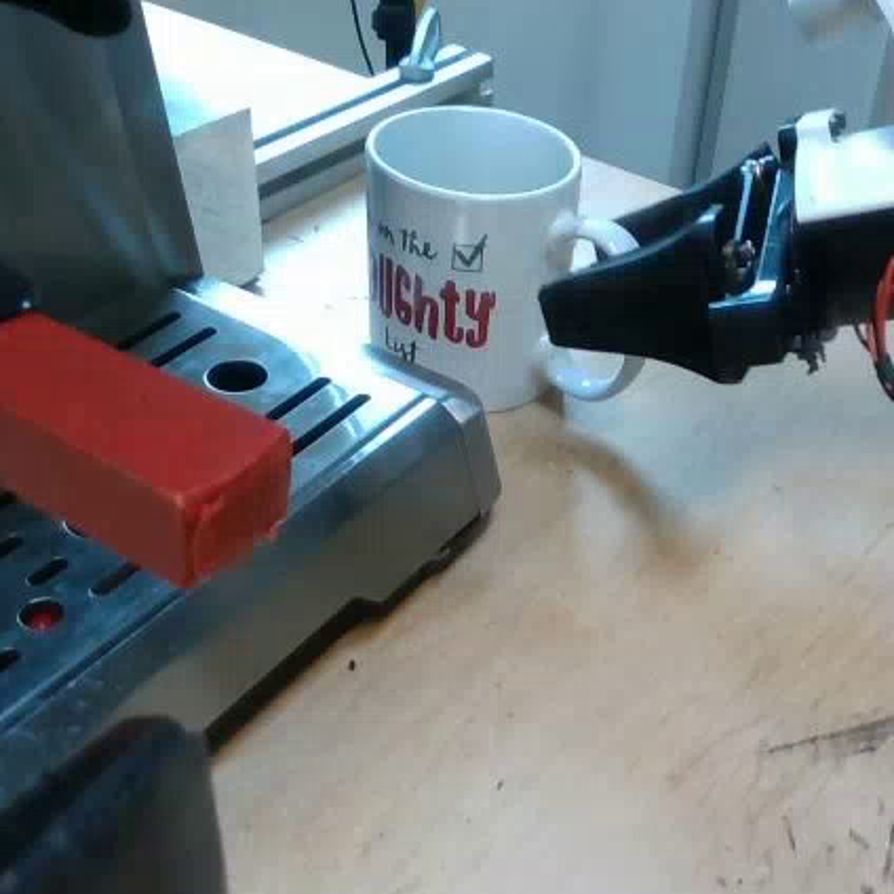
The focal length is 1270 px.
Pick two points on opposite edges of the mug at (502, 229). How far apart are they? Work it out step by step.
Real span ≈ 11.8 cm
Edge pixels: (500, 111), (507, 408)
Span in pixels = √((507 − 500)² + (408 − 111)²) = 297 px
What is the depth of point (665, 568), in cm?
45.2
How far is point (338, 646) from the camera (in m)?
0.406
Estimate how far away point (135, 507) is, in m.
0.161
